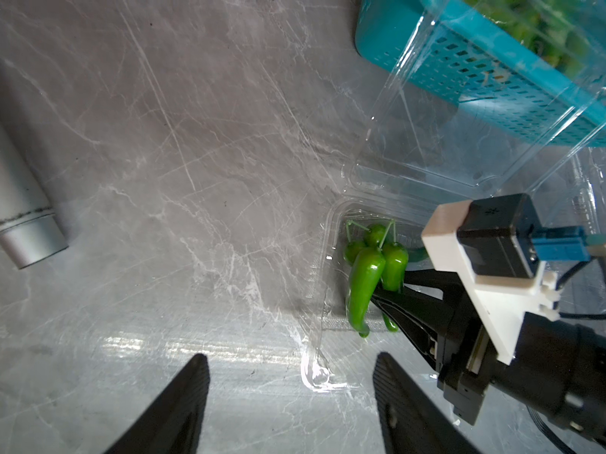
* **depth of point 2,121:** 14.5 centimeters.
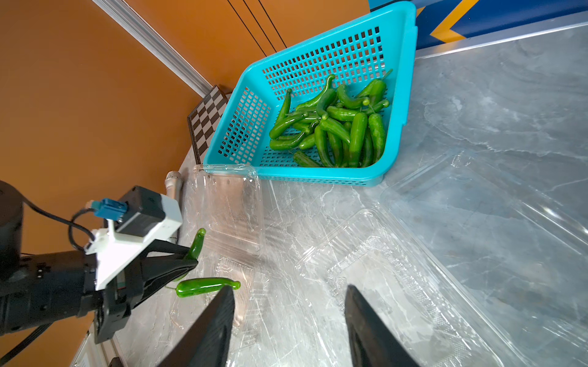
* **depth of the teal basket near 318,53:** 39.2 centimeters.
